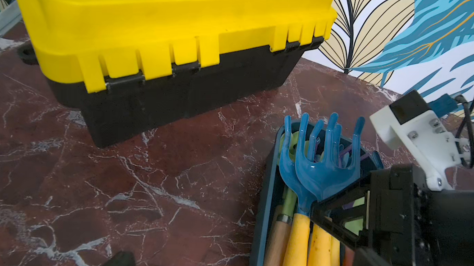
What's the forward offset of the blue rake near (317, 170) from the fingertips along the tool axis? Roughly is fine. -> 155 millimetres
Is the blue rake near (317, 170) on the gripper's right or left side? -> right
